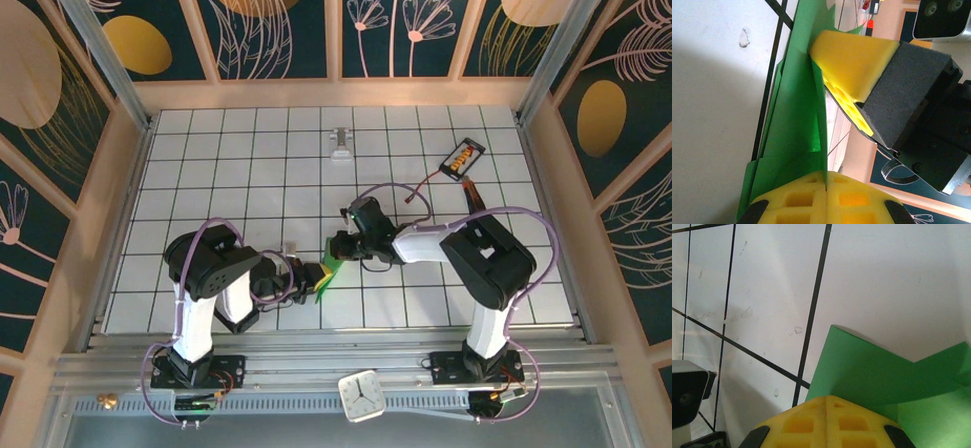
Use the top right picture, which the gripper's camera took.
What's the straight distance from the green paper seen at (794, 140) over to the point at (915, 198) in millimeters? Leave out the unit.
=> 727
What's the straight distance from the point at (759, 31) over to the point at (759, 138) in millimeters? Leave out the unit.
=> 40
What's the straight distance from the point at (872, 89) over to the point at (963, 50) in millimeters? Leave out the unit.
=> 98
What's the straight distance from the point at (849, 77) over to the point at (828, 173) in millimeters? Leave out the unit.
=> 46
